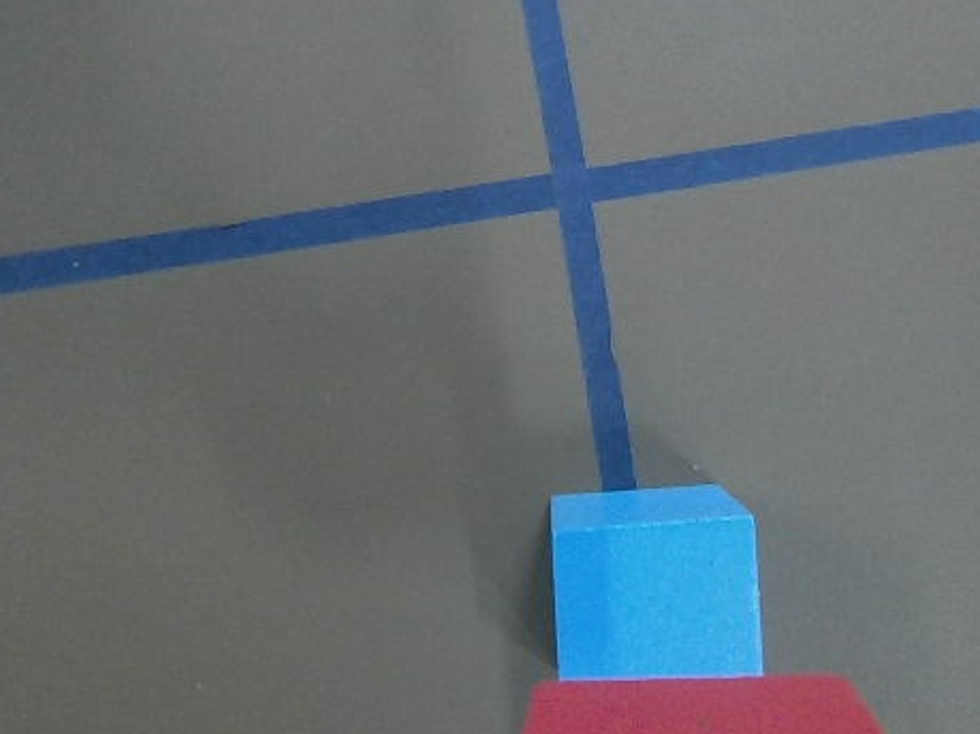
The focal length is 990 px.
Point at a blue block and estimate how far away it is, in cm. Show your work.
Location: (654, 566)
Opposite edges: (556, 587), (757, 579)
Size in the image = sqrt((757 - 556)^2 + (587 - 579)^2) = 201 px
Real size ≈ 4.6 cm
Distance from the camera = focal length * real size / size in the image = 990 * 4.6 / 201 = 22.7 cm
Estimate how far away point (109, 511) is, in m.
0.267
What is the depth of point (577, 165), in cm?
27.9
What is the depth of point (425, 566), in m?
0.274
